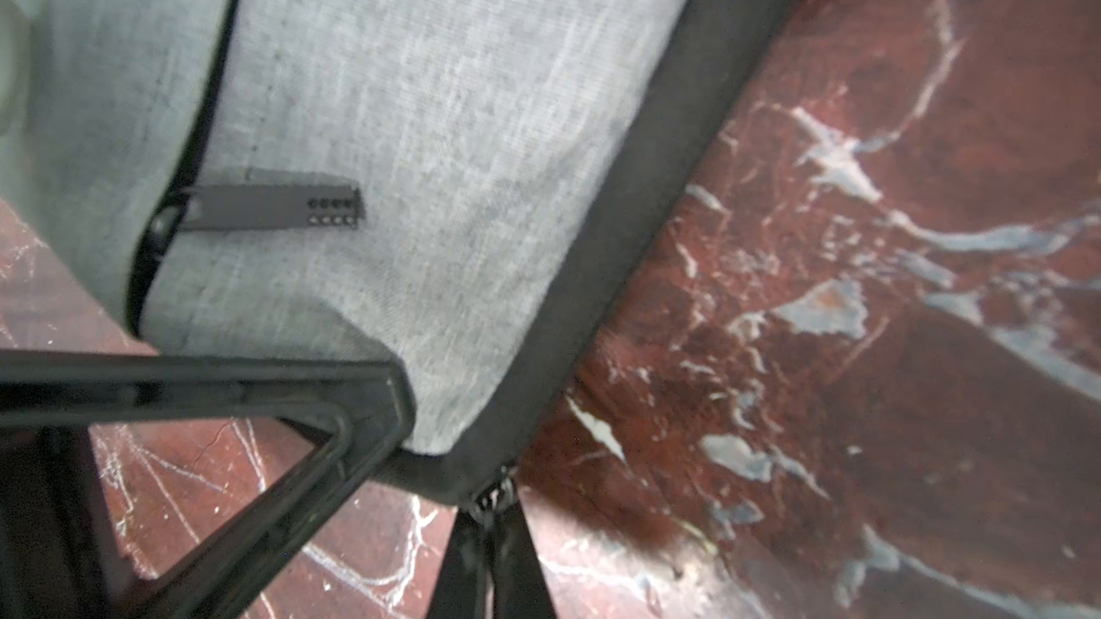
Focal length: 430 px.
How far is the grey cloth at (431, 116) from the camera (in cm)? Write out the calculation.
Actual size ~ 7.6 cm
Opposite edges: (233, 37), (598, 183)
Size in pixels = sqrt((598 - 233)**2 + (183 - 37)**2) = 393 px
Depth = focal length * actual size / size in pixels = 430 * 7.6 / 393 = 8.3 cm
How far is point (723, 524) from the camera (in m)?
0.089
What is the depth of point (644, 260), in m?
0.090
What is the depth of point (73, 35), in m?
0.088
